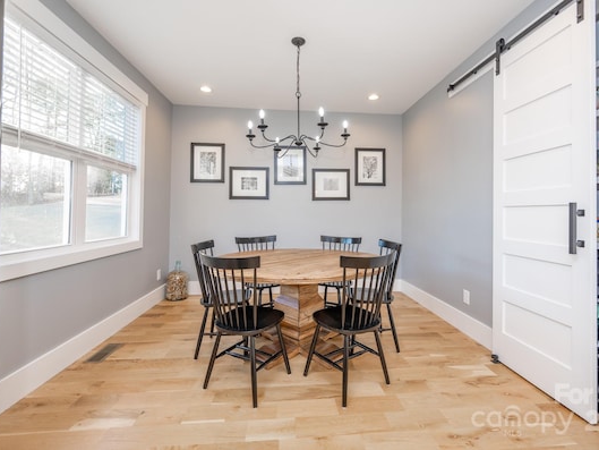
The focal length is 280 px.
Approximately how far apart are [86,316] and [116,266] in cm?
50

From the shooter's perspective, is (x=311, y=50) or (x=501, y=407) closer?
(x=501, y=407)

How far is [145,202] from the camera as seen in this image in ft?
10.4

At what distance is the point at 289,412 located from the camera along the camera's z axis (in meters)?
1.56

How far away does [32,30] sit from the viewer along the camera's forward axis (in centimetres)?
175

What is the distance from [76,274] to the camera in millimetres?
2160

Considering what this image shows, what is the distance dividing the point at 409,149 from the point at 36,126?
373 cm

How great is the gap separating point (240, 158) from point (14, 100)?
2.30 m

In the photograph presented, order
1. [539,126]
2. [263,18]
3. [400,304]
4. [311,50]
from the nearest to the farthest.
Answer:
[539,126] < [263,18] < [311,50] < [400,304]

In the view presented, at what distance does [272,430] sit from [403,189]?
3.37 meters

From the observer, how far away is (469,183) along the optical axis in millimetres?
2540

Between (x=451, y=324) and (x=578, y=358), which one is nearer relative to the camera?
(x=578, y=358)

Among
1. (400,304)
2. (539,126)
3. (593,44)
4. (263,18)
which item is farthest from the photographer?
(400,304)

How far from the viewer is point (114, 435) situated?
1432 millimetres

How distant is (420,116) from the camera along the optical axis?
11.3 ft

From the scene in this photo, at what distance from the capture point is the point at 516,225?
6.25 feet

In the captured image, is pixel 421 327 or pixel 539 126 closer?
pixel 539 126

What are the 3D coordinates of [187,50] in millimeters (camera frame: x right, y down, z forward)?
(-995, -1562, 2538)

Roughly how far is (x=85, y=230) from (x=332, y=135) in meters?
2.97

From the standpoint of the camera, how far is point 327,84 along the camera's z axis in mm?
3089

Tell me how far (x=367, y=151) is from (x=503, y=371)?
9.55ft

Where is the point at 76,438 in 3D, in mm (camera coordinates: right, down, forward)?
(-1095, 1048, 1421)

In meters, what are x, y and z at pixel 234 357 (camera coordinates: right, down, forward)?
(-0.46, 0.96, 2.04)
